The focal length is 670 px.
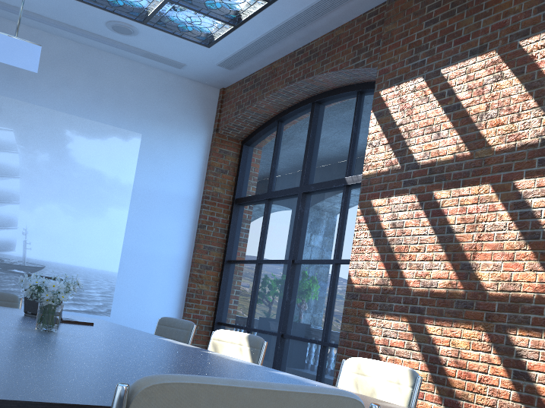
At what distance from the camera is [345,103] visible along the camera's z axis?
24.0 ft

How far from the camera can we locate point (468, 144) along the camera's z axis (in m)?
4.76

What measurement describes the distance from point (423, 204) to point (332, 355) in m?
2.14

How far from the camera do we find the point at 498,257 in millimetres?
4268

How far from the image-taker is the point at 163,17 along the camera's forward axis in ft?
24.3

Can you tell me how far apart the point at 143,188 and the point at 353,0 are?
3.82m

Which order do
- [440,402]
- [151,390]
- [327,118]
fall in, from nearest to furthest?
[151,390] < [440,402] < [327,118]

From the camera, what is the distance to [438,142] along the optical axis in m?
5.05

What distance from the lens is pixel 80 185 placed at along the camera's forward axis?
8.40 m

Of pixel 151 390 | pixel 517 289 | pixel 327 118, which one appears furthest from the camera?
pixel 327 118

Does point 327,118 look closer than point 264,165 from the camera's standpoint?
Yes

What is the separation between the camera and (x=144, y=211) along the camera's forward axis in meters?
8.74

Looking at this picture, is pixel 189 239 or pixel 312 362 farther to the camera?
pixel 189 239

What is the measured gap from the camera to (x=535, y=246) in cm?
403

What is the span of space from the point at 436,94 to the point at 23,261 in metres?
5.26

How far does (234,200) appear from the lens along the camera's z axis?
30.1 ft

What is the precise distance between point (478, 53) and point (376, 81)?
4.06ft

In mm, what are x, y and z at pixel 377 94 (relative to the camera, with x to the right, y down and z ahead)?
(917, -951, 5933)

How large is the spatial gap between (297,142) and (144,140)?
6.80 feet

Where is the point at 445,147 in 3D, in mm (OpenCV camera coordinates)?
(1278, -421, 4981)

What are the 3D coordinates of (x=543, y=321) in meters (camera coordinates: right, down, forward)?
(1.59, 0.69, 3.85)

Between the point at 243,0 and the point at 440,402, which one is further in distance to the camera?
the point at 243,0

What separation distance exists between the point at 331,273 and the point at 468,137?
8.03 feet
